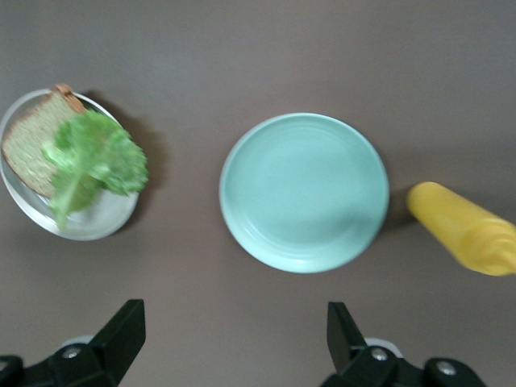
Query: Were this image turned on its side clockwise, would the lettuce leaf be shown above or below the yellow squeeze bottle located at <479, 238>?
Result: above
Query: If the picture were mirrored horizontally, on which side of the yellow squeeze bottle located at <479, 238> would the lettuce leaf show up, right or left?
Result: right
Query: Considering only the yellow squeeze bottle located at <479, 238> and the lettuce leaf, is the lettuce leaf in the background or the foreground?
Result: the background
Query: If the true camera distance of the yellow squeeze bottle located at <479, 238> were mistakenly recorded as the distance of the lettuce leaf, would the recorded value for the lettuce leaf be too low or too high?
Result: too low
